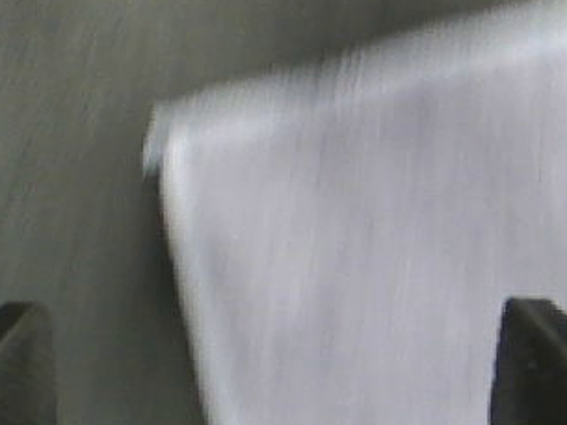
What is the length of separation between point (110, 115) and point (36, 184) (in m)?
0.023

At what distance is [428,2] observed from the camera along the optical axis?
0.706ft

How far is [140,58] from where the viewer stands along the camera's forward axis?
215 millimetres

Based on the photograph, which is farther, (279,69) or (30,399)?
(279,69)

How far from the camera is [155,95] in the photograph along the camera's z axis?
0.214 metres

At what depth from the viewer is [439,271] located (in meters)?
0.210

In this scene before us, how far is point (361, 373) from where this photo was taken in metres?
0.208

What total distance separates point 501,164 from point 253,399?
0.077m

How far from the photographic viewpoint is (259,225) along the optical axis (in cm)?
21.1

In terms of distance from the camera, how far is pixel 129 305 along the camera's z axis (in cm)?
21.0

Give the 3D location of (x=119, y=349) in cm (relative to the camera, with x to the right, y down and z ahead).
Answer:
(-3.7, 3.1, 21.0)

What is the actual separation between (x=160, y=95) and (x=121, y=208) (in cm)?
2.8

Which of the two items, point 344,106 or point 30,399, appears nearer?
point 30,399

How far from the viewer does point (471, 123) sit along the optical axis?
213 millimetres

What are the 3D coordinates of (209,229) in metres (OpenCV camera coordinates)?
(-0.017, 0.004, 0.211)

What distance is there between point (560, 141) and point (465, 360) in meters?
0.054

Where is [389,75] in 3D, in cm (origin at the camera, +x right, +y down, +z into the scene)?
(2.5, -3.2, 21.4)

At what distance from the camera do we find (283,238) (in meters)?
0.211

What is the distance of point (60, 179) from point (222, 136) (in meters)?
0.039

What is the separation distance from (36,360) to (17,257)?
104 mm

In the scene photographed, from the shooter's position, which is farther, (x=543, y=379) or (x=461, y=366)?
(x=461, y=366)
